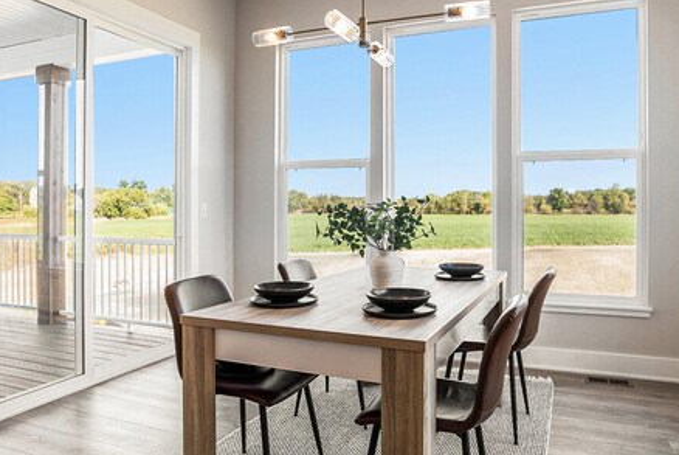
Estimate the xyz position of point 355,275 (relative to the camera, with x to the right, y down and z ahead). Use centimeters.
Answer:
(10, 26, 296)

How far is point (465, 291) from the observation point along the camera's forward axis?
93.2 inches

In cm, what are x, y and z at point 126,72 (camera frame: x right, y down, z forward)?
(-150, -110, 384)

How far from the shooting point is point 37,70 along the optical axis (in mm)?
3212

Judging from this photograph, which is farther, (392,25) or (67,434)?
(392,25)

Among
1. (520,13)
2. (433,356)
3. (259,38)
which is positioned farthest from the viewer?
(520,13)

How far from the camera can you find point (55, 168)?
3.33 metres

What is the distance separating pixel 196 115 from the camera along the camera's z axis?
421 centimetres

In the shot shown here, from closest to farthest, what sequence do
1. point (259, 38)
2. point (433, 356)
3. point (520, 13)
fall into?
point (433, 356)
point (259, 38)
point (520, 13)

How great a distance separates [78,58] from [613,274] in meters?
3.74

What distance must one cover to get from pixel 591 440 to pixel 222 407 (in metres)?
1.93

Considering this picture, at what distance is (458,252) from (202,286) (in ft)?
7.06

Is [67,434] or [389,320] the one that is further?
[67,434]

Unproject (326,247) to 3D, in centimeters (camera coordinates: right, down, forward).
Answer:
(-10, 16, 453)

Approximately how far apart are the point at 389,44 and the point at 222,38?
56.8 inches

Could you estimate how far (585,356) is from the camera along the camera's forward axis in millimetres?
3555

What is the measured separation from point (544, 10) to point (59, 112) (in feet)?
10.7

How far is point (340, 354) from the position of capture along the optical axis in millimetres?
1668

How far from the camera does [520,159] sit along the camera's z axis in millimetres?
3726

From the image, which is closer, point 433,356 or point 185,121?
point 433,356

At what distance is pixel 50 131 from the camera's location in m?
3.30

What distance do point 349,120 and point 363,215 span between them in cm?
221

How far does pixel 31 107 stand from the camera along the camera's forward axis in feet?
10.5
